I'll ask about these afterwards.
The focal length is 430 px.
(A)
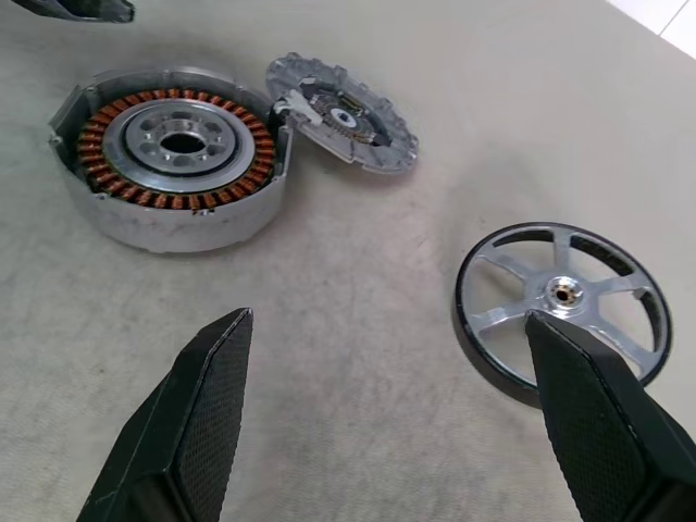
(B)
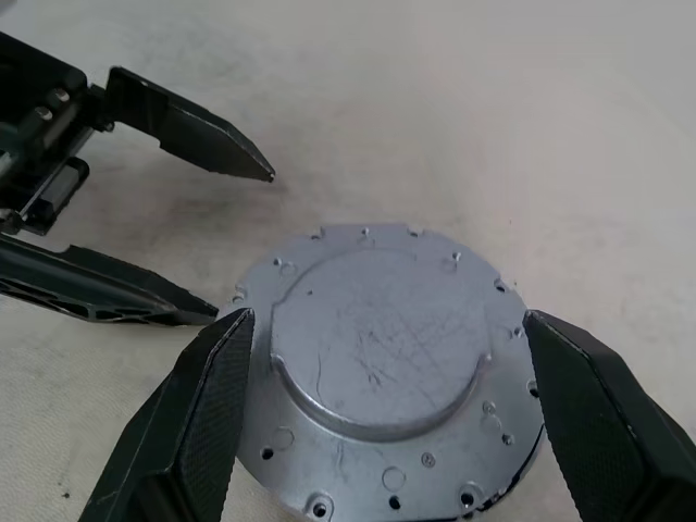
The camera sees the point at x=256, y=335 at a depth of 4 inches.
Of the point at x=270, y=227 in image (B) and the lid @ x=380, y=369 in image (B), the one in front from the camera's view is the lid @ x=380, y=369 in image (B).
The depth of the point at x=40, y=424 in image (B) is 5 inches.
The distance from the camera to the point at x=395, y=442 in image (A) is 6 inches.
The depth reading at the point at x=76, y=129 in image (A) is 7 inches.
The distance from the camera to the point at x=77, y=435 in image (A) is 5 inches.
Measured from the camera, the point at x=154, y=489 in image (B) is 2 inches away.
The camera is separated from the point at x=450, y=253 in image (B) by 5 inches.
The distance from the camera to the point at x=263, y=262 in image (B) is 5 inches.
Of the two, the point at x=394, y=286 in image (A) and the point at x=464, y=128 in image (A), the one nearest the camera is the point at x=394, y=286 in image (A).
